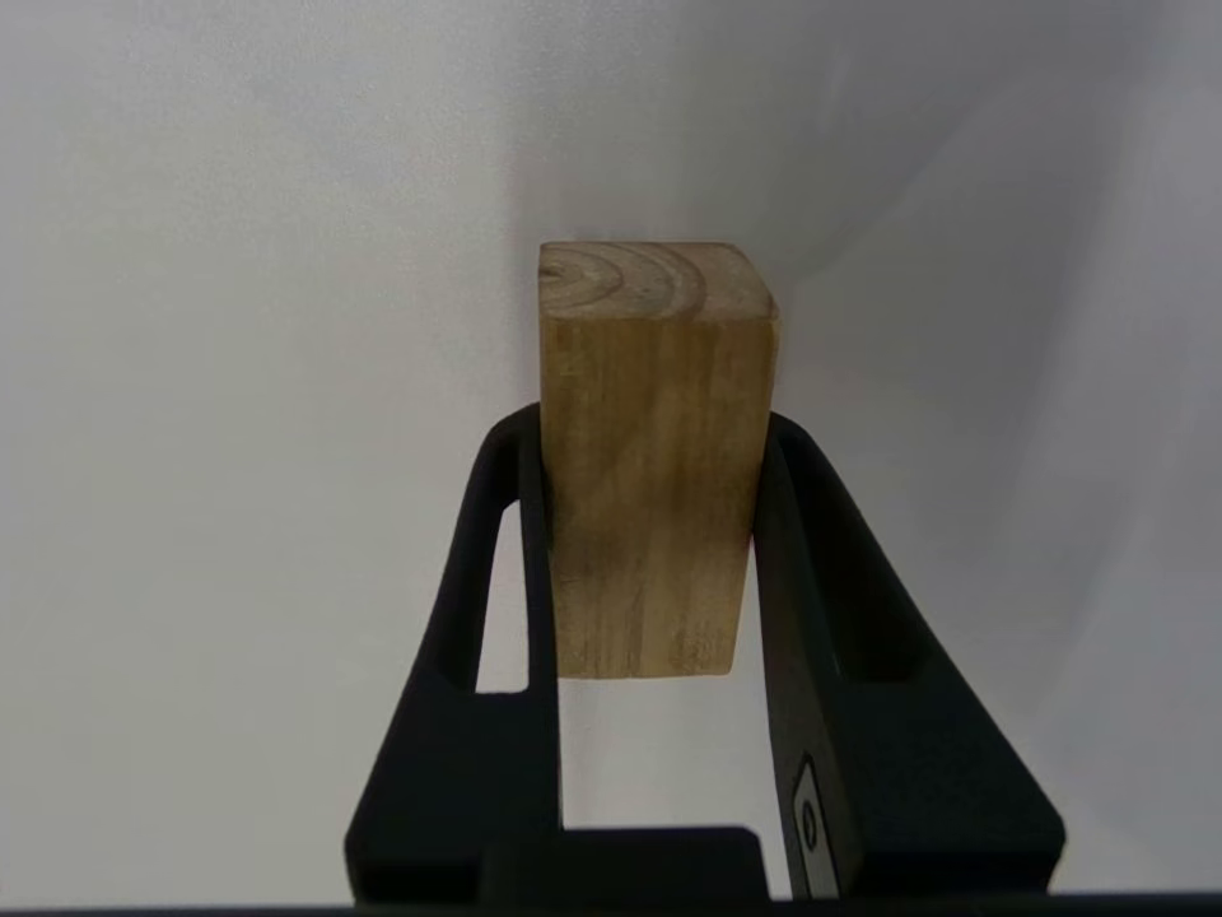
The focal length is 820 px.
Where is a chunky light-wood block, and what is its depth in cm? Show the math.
Position in the image: (653, 459)
Opposite edges: (542, 461), (761, 461)
Size in the image = 761 − 542 = 219 px
Actual size ≈ 2.8 cm
Distance from the camera = focal length × actual size ÷ size in the image = 820 × 2.8 ÷ 219 = 10.5 cm
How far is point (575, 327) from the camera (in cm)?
9.8
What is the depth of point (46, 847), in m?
0.28
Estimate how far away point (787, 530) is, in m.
0.10
